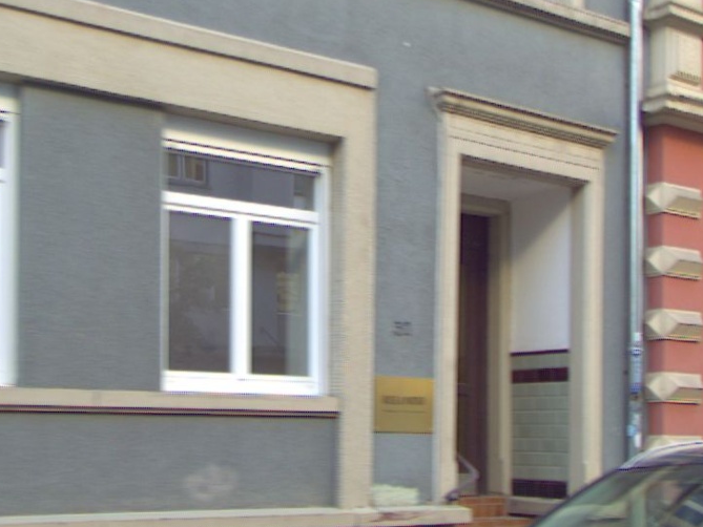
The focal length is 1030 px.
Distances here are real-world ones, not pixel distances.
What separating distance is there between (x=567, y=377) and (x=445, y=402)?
1.59 m

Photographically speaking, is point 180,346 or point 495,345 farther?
point 180,346

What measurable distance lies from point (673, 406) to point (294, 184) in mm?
4102

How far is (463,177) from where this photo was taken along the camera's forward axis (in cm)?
939

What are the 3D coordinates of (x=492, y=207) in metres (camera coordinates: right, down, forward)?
(1.24, -0.47, 9.96)

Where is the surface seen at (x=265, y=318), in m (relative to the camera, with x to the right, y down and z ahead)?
(-0.84, 0.51, 10.01)

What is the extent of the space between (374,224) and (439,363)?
3.89ft

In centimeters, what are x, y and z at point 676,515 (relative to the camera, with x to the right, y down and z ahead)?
(148, 113, 494)

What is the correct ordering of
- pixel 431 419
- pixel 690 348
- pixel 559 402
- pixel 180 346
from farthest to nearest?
pixel 180 346, pixel 690 348, pixel 559 402, pixel 431 419

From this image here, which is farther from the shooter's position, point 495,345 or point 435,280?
point 495,345

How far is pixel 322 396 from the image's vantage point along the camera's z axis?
24.4 ft

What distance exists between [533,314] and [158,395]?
13.7 feet

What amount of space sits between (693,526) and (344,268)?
130 inches

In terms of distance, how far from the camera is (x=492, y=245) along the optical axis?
9.96 metres

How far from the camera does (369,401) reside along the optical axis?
25.4 feet

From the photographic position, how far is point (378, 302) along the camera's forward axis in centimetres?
786

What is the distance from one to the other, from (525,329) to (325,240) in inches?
105

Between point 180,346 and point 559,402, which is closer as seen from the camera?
point 559,402

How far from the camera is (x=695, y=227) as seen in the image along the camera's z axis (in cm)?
1016

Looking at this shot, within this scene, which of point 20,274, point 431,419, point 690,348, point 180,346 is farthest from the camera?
point 180,346

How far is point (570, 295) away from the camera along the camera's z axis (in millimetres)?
9358

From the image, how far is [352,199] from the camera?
779 cm

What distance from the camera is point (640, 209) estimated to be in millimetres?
9884
